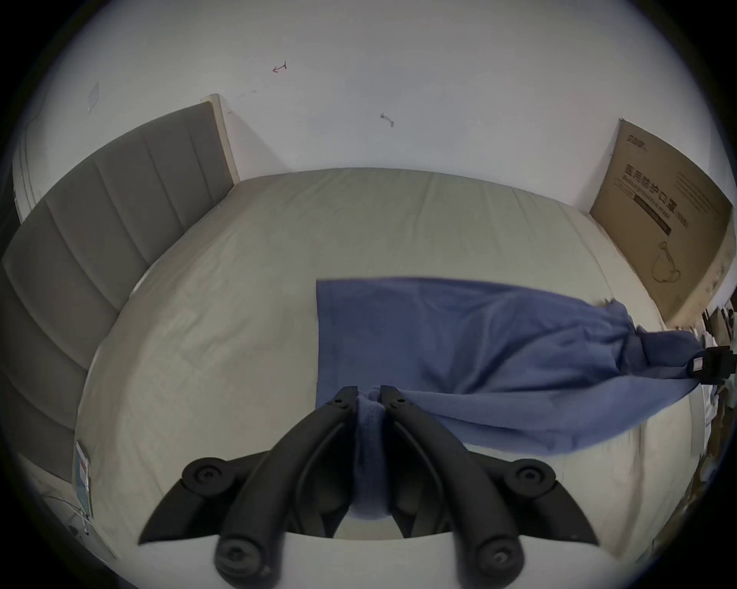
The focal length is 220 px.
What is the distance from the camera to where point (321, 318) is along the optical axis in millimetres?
260

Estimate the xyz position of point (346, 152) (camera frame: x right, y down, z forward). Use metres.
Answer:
(-0.074, -0.472, 0.616)

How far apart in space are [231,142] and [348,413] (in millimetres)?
939

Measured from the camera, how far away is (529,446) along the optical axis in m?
0.125

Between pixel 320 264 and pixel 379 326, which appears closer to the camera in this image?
pixel 379 326

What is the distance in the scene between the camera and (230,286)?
11.82 inches

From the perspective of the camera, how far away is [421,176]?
58.4 centimetres

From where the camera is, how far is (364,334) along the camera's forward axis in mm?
225

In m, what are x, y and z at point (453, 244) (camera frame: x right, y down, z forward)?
(0.147, -0.090, 0.355)

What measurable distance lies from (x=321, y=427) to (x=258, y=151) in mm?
876

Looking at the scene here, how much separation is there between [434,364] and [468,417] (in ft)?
0.201

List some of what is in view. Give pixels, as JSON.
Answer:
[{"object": "grey padded headboard", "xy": [98, 223]}]

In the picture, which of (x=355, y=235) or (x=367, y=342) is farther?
(x=355, y=235)

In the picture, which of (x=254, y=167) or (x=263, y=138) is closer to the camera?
(x=263, y=138)

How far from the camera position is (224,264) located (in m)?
0.335

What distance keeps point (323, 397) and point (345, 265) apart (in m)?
0.192

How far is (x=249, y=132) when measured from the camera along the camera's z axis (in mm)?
553

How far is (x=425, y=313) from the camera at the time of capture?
231 millimetres
